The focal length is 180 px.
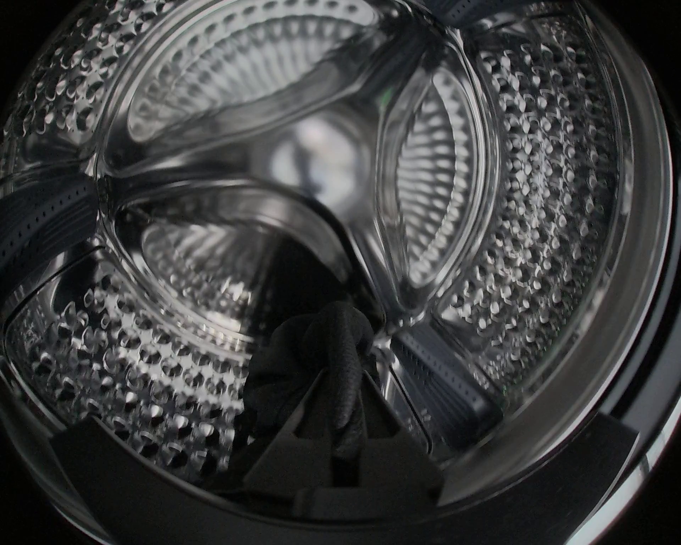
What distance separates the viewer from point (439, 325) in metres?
0.25

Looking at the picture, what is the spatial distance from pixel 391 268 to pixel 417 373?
13.5cm

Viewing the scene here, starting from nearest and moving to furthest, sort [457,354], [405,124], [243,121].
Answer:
1. [243,121]
2. [405,124]
3. [457,354]

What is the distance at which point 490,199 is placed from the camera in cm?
20.7

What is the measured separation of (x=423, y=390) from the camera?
0.607 feet

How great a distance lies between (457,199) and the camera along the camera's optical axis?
21.7cm

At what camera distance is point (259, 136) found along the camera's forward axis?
0.386 feet

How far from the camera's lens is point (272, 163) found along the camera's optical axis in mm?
131

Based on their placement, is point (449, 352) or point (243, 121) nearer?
point (243, 121)

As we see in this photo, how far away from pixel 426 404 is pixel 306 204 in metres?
0.25

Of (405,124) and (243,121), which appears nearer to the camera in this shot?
(243,121)

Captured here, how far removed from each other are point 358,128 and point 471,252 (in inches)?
8.96

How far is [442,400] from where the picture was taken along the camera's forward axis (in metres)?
0.16

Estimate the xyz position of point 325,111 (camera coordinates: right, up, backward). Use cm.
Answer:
(-1.1, 12.7, -11.7)

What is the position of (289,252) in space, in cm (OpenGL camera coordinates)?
(-5.1, 2.0, -18.2)

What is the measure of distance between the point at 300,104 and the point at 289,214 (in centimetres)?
9.4

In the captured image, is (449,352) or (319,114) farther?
(449,352)

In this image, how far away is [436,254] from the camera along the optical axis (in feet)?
0.79

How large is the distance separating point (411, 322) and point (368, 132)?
0.25 m

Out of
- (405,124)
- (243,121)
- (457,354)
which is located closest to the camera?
(243,121)

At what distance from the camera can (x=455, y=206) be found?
0.22 metres

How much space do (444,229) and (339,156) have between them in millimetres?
177

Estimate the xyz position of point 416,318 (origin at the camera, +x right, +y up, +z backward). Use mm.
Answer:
(118, -72, -267)
